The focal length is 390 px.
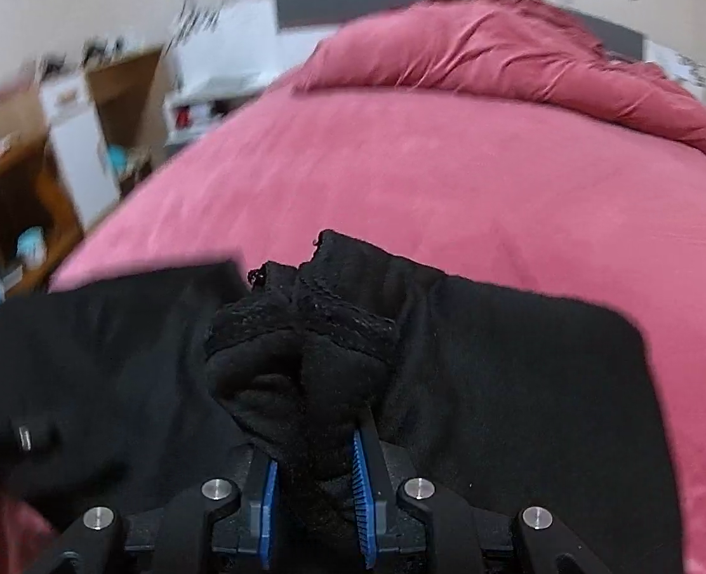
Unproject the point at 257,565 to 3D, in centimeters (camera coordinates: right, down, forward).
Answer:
(-1.7, 5.3, 6.0)

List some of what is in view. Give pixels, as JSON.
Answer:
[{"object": "cloth", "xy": [508, 376]}, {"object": "pants", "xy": [304, 376]}]

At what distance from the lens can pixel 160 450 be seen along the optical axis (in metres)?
0.161

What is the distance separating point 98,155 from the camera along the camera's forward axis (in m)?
1.357

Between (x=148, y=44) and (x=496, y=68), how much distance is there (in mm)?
1868

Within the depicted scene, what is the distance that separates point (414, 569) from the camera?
2.47 inches

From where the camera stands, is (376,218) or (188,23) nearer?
(376,218)

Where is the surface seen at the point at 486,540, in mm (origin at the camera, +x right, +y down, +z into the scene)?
(28, 50, 64)

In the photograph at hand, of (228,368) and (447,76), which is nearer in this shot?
(228,368)

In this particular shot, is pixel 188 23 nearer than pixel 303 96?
No

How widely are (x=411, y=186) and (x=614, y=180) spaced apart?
385 mm

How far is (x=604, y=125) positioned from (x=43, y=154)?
6.027ft

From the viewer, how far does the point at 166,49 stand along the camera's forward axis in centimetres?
170.4

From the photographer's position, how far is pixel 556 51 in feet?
3.156

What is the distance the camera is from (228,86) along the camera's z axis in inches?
63.79

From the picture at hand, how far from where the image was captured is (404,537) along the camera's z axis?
6.5cm

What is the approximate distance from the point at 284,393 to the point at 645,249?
46.5cm

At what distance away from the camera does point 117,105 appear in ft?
6.115
